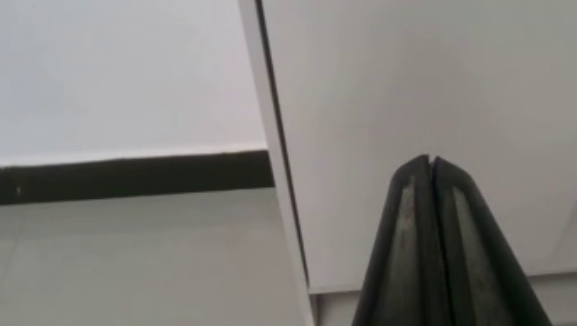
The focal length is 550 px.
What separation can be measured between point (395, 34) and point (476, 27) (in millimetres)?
44

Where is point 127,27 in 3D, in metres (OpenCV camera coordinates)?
(-0.148, -0.126, 0.563)

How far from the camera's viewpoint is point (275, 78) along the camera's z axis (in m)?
0.313

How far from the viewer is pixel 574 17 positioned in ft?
0.922

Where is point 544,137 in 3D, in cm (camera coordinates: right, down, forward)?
(16.9, -1.8, 34.6)

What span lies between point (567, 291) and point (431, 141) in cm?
35.7

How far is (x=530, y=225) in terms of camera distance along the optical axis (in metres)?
0.417

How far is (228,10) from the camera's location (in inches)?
21.48

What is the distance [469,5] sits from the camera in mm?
279

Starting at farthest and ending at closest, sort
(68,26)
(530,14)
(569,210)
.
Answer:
(68,26) > (569,210) > (530,14)

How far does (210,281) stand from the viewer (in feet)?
2.094

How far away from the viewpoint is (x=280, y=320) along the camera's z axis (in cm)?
60.2

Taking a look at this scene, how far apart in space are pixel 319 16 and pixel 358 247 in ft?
0.673

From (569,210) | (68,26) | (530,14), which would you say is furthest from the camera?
(68,26)

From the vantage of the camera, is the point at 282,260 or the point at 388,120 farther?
the point at 282,260

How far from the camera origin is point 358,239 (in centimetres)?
42.3

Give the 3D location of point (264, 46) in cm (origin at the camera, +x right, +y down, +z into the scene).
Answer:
(-1.1, -6.0, 29.8)

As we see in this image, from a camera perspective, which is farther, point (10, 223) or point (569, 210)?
point (10, 223)

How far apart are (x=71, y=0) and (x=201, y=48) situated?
117 mm

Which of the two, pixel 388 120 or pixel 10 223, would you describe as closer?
pixel 388 120

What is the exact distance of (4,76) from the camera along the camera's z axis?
606 millimetres

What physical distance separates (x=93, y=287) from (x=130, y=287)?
4.1 cm

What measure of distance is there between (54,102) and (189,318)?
265 mm
